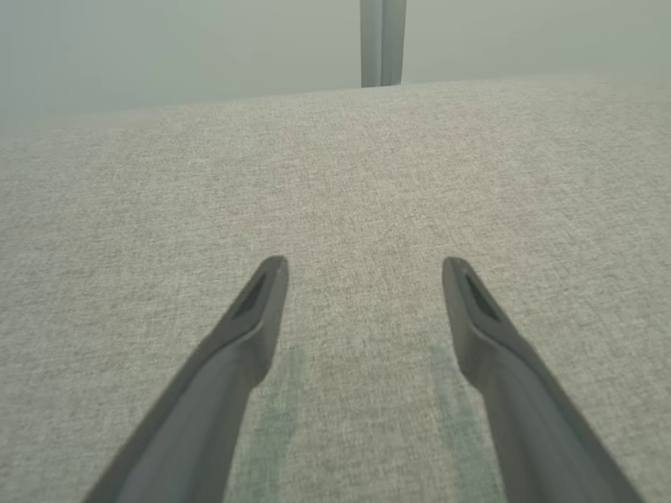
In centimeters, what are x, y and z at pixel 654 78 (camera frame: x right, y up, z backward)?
(27.2, 14.8, -30.9)

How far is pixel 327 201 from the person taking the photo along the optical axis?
0.594ft

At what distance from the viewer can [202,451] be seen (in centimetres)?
6.4

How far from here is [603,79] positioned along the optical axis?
31.2 cm

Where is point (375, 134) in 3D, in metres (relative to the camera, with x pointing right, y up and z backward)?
(0.024, 0.070, -0.231)

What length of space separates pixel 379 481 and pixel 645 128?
25.8cm

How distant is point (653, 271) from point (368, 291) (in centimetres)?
11.1

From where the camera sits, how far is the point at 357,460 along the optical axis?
0.337 ft

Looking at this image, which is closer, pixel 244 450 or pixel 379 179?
pixel 244 450

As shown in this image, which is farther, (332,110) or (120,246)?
(332,110)

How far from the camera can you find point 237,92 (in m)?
0.58

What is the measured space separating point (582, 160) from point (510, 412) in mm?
185

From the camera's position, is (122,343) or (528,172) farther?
(528,172)

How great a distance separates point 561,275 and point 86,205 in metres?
0.21

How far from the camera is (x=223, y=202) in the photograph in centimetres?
18.5

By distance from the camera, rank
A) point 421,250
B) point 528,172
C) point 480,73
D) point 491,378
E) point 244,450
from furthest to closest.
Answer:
point 480,73, point 528,172, point 421,250, point 244,450, point 491,378

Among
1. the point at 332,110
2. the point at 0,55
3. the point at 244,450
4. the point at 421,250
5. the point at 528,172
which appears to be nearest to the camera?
the point at 244,450

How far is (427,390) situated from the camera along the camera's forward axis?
11.5cm

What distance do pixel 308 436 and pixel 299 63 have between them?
56.4 centimetres

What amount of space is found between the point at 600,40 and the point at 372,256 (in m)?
0.71

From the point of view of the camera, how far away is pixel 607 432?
0.339ft

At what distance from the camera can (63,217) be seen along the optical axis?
183mm

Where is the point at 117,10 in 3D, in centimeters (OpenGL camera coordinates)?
(-27.5, 30.5, -48.8)
